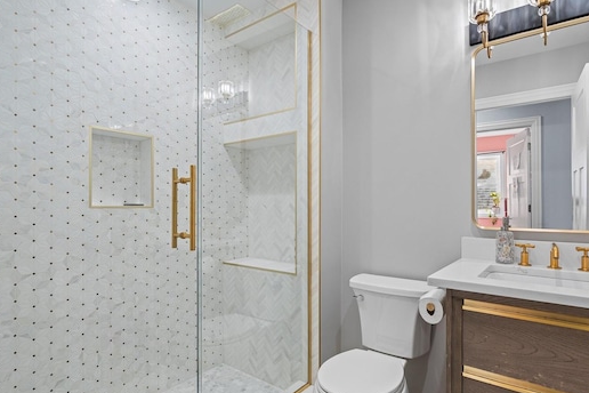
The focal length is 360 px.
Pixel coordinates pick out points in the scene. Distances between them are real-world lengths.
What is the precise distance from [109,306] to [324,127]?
1.42 metres

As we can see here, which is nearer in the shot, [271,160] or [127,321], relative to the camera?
[127,321]

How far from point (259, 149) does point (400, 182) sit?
0.80 meters

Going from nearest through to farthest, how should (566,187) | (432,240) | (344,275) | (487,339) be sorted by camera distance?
(487,339) < (566,187) < (432,240) < (344,275)

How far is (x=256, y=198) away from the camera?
6.28ft

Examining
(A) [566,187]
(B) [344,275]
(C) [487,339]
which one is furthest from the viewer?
(B) [344,275]

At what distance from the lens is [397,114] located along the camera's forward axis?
2.01 meters

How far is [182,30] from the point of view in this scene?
1695 millimetres

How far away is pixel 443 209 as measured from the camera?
1844mm

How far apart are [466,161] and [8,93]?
1.92 metres

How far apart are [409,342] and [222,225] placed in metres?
1.07

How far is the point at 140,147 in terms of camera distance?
165 centimetres

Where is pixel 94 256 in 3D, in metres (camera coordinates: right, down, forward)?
(-0.84, 0.25, 1.56)

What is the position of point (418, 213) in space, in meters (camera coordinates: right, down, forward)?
(0.68, 0.09, 1.93)

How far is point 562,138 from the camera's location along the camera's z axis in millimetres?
1516

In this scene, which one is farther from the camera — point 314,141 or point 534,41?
point 314,141

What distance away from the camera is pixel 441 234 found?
1.84 m

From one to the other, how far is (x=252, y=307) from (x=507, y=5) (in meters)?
1.92

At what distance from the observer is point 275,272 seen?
6.47ft

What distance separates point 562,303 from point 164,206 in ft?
5.14

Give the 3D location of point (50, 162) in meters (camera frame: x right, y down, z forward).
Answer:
(-0.92, -0.13, 1.43)

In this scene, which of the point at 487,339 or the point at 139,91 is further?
the point at 139,91

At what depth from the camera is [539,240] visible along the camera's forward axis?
157 cm
